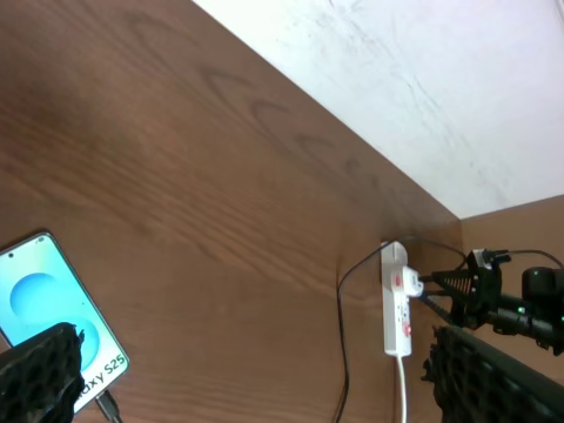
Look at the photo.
how far away is the surface at (56, 276) from the camera in this shot
I need it in inches.
Answer:
12.3 inches
how far away is the surface at (495, 69) from the surface at (427, 54)
I need it in inches.
Answer:
4.7 inches
Which object has the greater depth, the surface at (387, 109) or the surface at (449, 362)?
Answer:
the surface at (387, 109)
Along the viewing direction, how far away is the surface at (427, 54), in inches?
Answer:
23.9 inches
Quick one: depth of the surface at (86, 348), in inches?
Answer:
12.5 inches
What's farther from the viewpoint: the surface at (138, 235) or the surface at (495, 69)?
Answer:
the surface at (495, 69)
Say how far the surface at (387, 109) is from the surface at (449, 362). I need it in inches.
Answer:
27.1 inches
Estimate the true distance between the surface at (56, 276) and the surface at (86, 348). I need it in inches.
Answer:
2.7 inches
